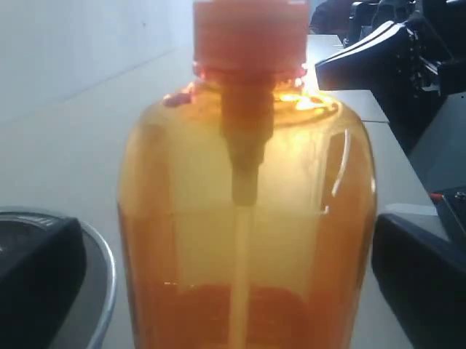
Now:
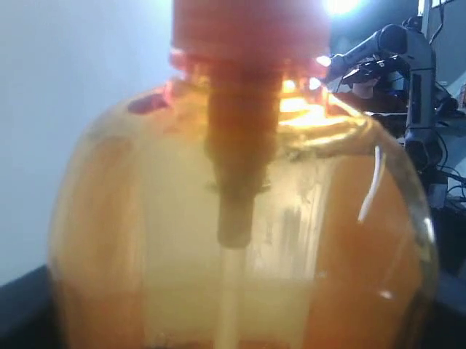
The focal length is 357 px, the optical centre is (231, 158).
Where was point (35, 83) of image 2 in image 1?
out of view
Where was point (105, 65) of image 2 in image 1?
out of view
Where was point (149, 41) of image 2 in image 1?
out of view
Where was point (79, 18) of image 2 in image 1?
out of view
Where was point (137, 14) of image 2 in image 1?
out of view
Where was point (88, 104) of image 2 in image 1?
out of view
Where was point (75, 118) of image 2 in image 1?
out of view
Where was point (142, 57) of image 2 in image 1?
out of view
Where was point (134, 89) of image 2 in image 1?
out of view
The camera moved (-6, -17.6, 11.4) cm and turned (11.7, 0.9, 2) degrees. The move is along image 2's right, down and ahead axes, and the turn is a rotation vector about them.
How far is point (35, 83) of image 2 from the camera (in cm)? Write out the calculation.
Same point in image 1: out of view, so can't triangulate
Estimated depth: about 53.3 cm
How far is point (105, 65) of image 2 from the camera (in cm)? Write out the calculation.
Same point in image 1: out of view, so can't triangulate
Estimated depth: about 71.7 cm
